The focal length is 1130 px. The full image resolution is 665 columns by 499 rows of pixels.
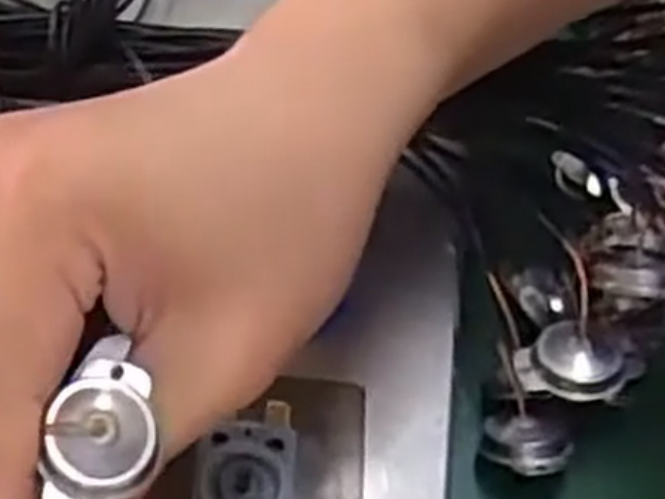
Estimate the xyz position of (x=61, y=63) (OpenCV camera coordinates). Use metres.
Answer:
(-0.096, -0.067, 0.391)

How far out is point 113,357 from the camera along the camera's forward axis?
0.815 ft

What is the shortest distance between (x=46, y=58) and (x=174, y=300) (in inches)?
7.26

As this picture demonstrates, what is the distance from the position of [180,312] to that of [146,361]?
0.051 ft

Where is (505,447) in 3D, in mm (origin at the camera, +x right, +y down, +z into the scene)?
(50, 60, 368)

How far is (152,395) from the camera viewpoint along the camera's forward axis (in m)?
0.24

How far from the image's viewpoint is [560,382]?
36.7 centimetres

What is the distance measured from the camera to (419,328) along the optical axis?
15.46 inches

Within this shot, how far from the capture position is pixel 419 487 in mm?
356

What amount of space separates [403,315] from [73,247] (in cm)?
19.3

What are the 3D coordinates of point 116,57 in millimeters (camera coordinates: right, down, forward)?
(-76, -68, 393)

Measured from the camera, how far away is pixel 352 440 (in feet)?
1.08

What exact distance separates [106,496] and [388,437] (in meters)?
0.15

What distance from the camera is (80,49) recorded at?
39.1cm

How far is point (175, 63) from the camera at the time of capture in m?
0.40

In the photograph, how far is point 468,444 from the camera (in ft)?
1.27

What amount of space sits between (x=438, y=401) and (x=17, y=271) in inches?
7.51
